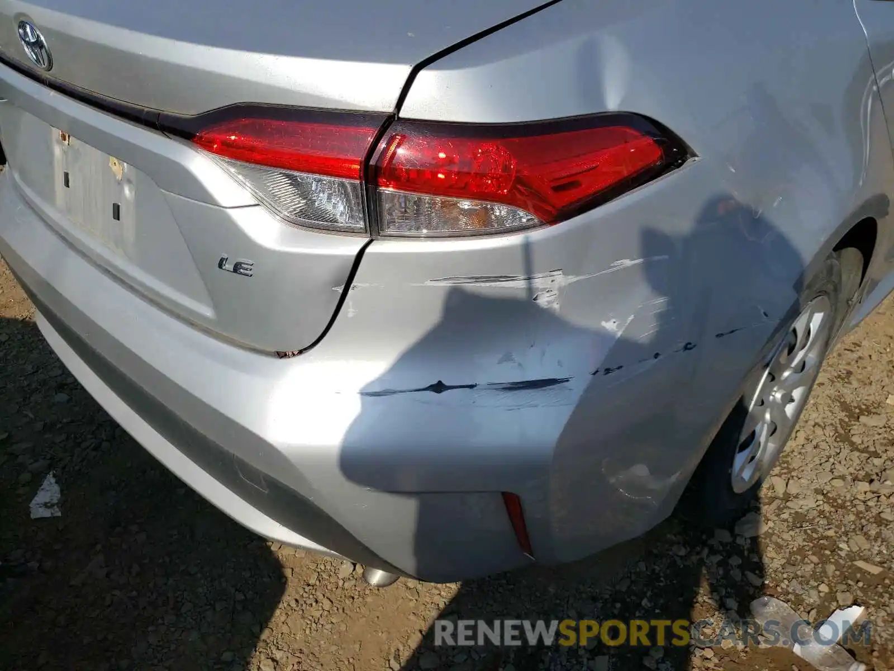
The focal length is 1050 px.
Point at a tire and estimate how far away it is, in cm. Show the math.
Location: (733, 435)
Edges: (698, 521), (854, 250)
Size in the image = √((854 - 698)² + (521 - 250)²) = 313 px
Physical size ≈ 56.5 cm
Distance = focal length × physical size / size in the image = 1050 × 56.5 / 313 = 189.5 cm
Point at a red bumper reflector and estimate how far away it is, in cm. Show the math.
Location: (518, 521)
Edges: (507, 491), (532, 558)
Size in the image = √((532 - 507)² + (558 - 491)²) = 72 px
Physical size ≈ 9.9 cm
Distance = focal length × physical size / size in the image = 1050 × 9.9 / 72 = 144.4 cm
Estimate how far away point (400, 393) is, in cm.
136.8
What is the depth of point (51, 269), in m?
1.737
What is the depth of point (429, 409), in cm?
136.7
